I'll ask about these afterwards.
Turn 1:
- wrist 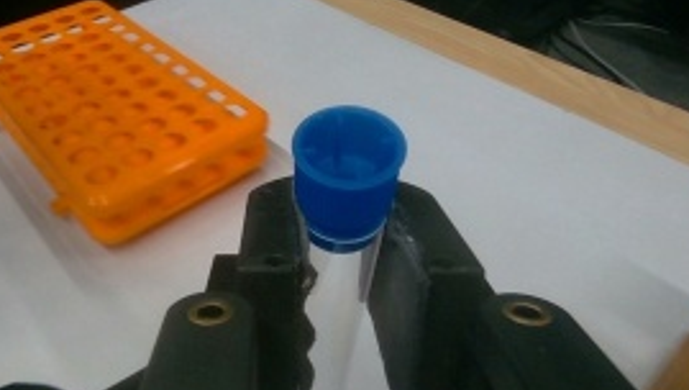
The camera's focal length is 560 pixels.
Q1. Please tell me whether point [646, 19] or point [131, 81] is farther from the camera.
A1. Point [646, 19]

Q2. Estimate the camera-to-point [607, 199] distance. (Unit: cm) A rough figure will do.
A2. 36 centimeters

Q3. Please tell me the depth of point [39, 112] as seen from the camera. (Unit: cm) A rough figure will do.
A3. 34 centimeters

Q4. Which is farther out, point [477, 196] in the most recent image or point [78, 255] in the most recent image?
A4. Point [477, 196] in the most recent image

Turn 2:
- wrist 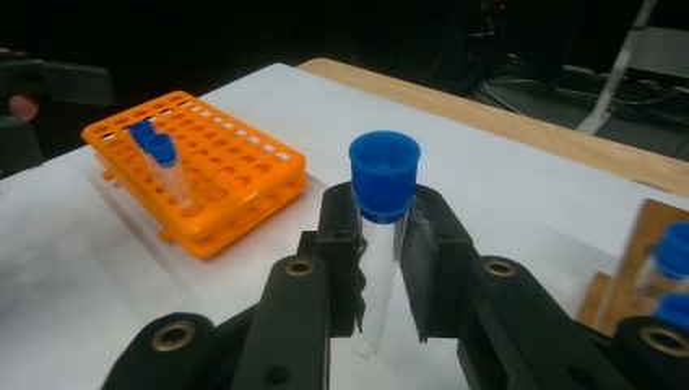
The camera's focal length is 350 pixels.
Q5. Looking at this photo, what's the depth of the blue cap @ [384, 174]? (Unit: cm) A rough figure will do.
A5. 6 centimeters

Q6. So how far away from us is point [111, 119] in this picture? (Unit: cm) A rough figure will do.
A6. 40 centimeters

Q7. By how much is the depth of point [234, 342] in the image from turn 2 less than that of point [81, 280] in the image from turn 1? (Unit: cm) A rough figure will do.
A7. 24 centimeters

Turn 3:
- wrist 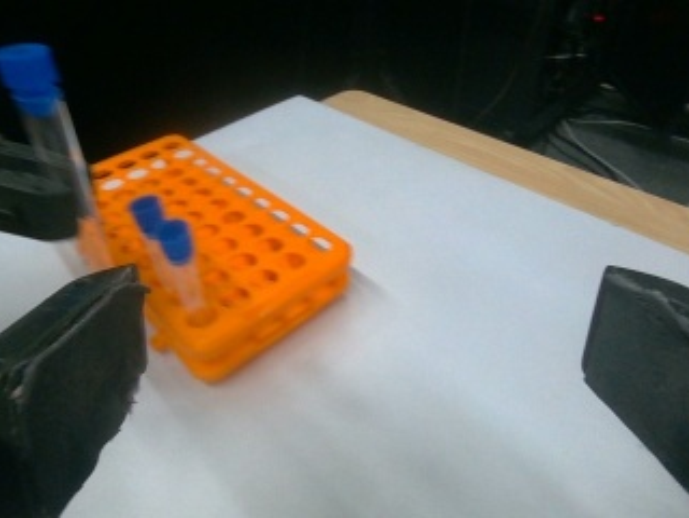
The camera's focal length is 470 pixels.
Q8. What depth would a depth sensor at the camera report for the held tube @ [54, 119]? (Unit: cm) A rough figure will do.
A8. 15 centimeters

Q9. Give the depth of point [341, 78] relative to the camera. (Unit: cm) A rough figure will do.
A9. 160 centimeters

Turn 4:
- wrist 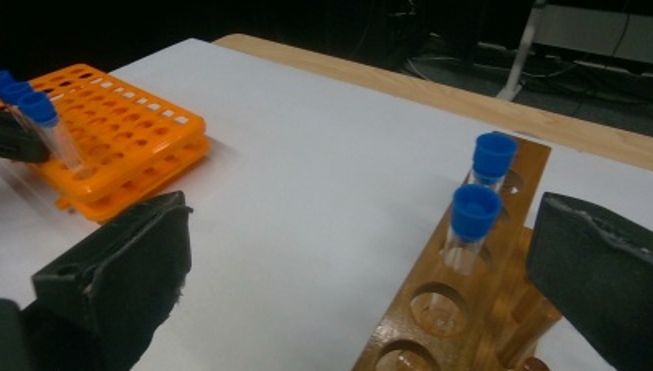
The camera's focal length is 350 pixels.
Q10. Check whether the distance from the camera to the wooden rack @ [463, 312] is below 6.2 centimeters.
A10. No

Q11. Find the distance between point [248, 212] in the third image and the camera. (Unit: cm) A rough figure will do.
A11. 34 centimeters

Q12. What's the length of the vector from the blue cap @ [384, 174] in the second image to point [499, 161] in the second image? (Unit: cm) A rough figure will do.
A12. 34 centimeters

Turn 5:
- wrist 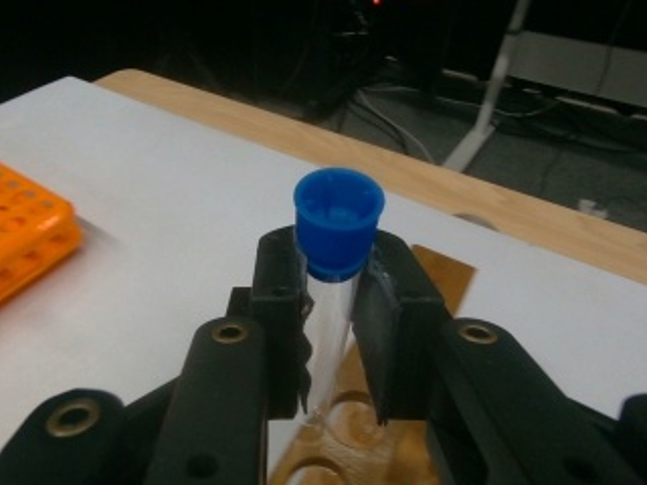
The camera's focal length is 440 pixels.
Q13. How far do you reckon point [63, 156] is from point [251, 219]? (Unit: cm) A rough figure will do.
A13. 22 centimeters

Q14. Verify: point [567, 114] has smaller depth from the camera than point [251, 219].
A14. No

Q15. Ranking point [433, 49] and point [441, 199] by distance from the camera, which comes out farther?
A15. Point [433, 49]

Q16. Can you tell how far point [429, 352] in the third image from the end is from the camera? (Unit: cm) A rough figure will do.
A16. 30 centimeters

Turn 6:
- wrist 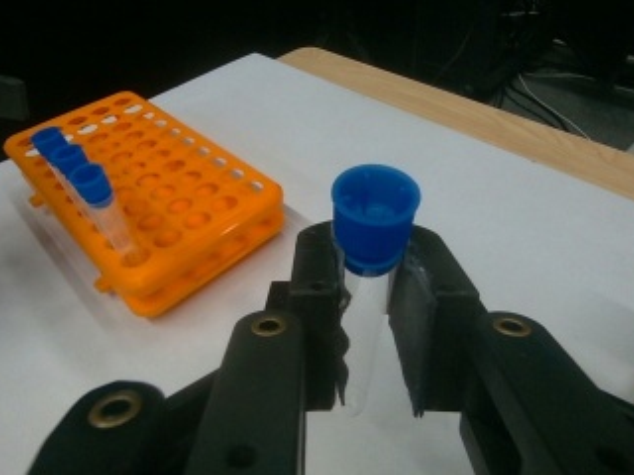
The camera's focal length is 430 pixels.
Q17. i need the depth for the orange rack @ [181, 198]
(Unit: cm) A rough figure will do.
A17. 30 centimeters

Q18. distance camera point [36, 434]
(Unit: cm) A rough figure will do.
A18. 24 centimeters

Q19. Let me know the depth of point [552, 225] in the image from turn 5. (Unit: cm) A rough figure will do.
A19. 43 centimeters

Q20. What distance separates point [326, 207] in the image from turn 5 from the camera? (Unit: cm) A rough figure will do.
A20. 7 centimeters

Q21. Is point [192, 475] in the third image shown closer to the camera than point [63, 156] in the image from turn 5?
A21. Yes

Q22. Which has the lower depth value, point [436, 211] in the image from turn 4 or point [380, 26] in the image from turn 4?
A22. Point [436, 211] in the image from turn 4

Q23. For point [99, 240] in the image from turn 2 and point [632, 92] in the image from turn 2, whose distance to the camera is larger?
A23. Point [632, 92] in the image from turn 2

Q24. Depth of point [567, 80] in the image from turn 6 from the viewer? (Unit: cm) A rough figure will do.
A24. 170 centimeters

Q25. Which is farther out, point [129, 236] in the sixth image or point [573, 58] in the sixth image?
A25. Point [573, 58] in the sixth image

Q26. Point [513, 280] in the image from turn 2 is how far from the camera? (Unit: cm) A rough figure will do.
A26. 7 centimeters

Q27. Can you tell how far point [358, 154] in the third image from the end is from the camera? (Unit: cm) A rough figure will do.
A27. 35 centimeters

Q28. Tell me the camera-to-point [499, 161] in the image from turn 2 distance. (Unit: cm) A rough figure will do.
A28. 37 centimeters

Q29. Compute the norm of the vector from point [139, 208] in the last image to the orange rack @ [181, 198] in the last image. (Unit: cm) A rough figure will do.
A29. 3 centimeters

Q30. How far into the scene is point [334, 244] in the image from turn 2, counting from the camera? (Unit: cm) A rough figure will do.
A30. 7 centimeters

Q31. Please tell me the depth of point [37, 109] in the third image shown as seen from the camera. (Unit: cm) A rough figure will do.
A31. 15 centimeters

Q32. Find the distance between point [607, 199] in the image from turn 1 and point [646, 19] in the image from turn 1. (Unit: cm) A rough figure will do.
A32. 178 centimeters

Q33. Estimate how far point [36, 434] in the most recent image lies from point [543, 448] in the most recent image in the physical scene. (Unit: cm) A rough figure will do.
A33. 28 centimeters

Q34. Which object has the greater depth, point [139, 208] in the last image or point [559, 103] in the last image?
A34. Point [559, 103] in the last image

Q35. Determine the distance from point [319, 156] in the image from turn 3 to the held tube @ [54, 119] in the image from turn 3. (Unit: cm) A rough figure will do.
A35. 35 centimeters

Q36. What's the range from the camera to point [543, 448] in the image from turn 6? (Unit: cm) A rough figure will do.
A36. 5 centimeters

